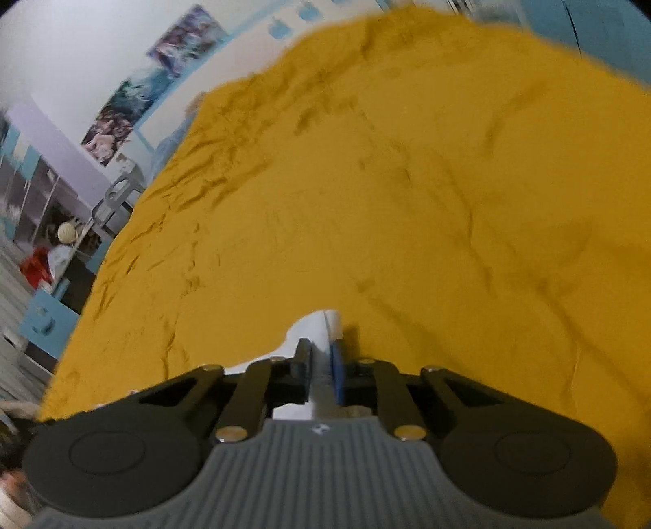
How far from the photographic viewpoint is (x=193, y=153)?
1.000 metres

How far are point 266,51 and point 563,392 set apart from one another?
1.599 m

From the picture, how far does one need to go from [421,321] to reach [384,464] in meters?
0.099

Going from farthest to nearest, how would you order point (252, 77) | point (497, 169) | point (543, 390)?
1. point (252, 77)
2. point (497, 169)
3. point (543, 390)

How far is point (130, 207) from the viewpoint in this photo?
1.573 metres

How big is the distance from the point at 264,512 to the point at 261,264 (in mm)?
244

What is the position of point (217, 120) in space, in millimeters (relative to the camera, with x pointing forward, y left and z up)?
(1002, 405, 595)

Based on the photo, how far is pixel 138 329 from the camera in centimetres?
39.5

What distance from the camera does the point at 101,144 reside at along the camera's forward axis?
4.888 feet

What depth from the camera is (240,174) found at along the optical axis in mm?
557

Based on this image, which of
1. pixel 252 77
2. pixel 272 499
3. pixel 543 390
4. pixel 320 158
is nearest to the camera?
pixel 272 499

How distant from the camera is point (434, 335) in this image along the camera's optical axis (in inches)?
5.18

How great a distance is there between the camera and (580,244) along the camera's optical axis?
0.107 metres

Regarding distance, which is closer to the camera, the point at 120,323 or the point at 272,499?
the point at 272,499

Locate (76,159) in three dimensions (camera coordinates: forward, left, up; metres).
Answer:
(1.465, 1.715, 0.805)

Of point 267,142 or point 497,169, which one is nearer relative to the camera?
point 497,169

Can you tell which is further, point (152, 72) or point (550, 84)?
point (152, 72)

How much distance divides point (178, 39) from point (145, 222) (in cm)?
108.8

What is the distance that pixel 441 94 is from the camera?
11.61 inches

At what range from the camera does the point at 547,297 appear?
0.351ft

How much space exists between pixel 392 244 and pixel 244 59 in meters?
1.512

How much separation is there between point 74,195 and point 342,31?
190.4 centimetres

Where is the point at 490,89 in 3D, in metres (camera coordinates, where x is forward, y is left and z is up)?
(0.241, -0.178, 0.198)
